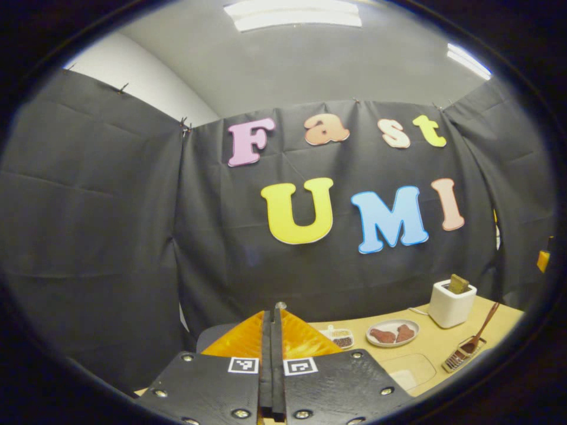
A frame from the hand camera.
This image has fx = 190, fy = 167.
How far away from the viewer does the divided dish at pixel x=338, y=336 sit? Measure in millimetres. A rough figure will do.
Answer:
Around 581 mm.
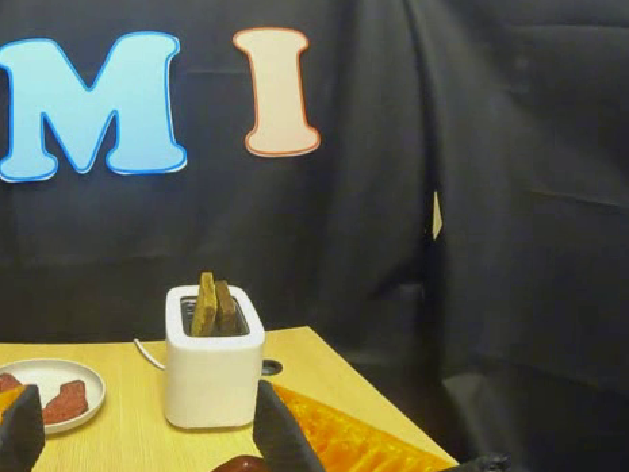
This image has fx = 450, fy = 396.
How far away from the viewer does the point at x=106, y=345 sit? Measure in millimetres. A rough figure will do.
Answer:
Around 712 mm.
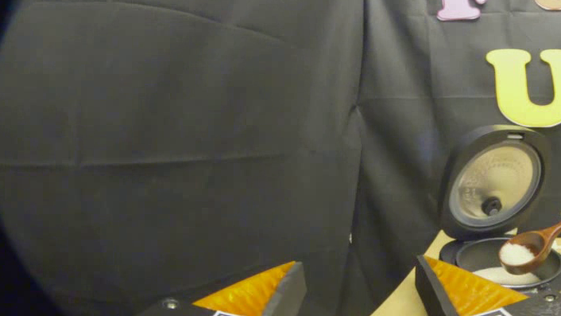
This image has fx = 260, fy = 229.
How far away from the viewer does the point at x=251, y=55 sit? Measure in millimetres. A rough figure will do.
Answer:
Around 692 mm.
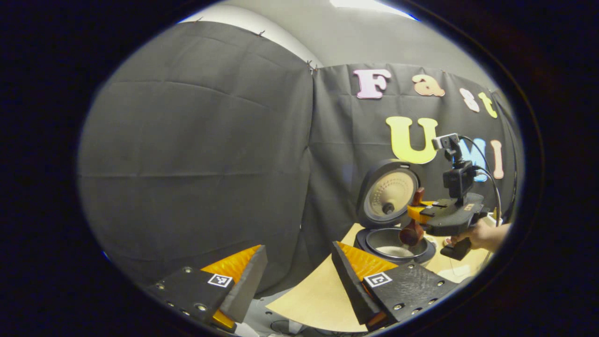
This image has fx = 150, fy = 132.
How far away from the viewer does the point at x=320, y=240 sit? Measure in millimetres. A rough figure will do.
Answer:
Around 1065 mm.
